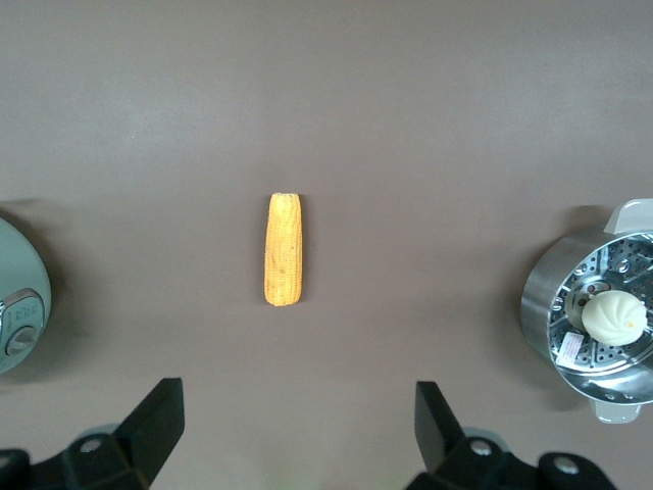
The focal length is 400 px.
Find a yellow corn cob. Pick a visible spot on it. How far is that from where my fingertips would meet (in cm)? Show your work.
Where the fingertips would meet: pixel (303, 390), depth ≈ 16.4 cm
Yellow corn cob: pixel (282, 283), depth ≈ 52.7 cm
Ahead = object depth - fingertip depth = 52.7 - 16.4 = 36.3 cm
Right of the fingertips ≈ -5.2 cm
Down from the fingertips ≈ -1.1 cm
Straight-line distance = √(ahead² + right² + down²) = √(36.3² + (-5.2)² + (-1.1)²) = 36.7 cm
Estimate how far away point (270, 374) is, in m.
0.603
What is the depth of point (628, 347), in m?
0.576
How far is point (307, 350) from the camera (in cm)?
59.5
